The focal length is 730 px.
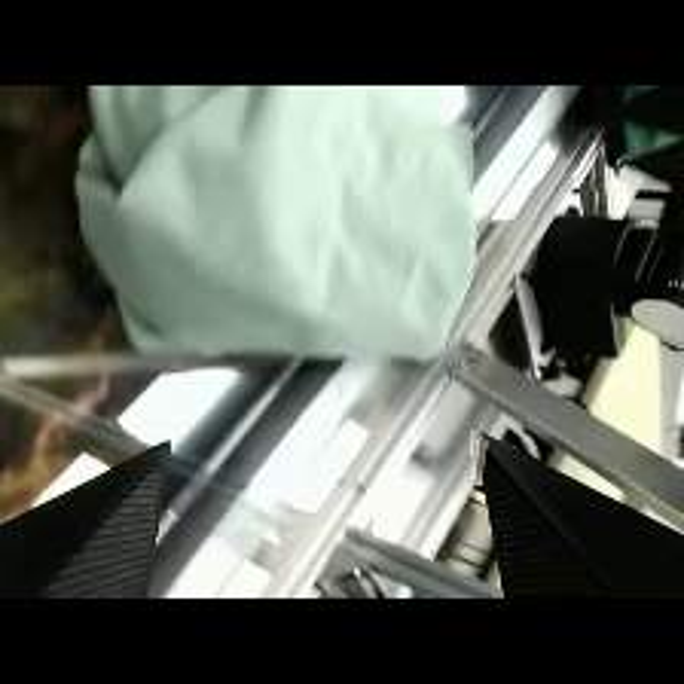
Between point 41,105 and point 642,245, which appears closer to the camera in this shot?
point 41,105

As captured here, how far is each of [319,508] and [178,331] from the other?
204mm

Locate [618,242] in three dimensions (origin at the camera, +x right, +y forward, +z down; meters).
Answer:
(0.263, 0.642, -0.097)

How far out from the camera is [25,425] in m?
0.338

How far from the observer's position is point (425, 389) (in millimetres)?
596

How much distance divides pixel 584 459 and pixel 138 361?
32.0 centimetres

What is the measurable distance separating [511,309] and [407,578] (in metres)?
0.304

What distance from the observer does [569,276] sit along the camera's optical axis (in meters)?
0.669

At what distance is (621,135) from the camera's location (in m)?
0.766

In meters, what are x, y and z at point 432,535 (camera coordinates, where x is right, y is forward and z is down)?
(0.101, 0.652, 0.162)

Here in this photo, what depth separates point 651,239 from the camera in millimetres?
644

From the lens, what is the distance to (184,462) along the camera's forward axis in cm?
42.7

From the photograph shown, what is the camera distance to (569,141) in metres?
0.742

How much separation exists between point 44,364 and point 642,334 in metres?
0.818

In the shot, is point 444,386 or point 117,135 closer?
point 117,135

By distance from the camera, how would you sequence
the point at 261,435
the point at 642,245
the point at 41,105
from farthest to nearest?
the point at 642,245
the point at 261,435
the point at 41,105

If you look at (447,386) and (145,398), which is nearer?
(145,398)

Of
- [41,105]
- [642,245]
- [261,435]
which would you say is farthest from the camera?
[642,245]

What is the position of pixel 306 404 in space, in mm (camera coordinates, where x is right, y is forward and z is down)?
(-8, 489, 34)

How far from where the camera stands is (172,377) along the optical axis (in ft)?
1.331

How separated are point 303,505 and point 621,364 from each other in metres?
0.585

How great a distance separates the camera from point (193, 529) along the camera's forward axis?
0.435 metres

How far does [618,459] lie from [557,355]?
0.288m
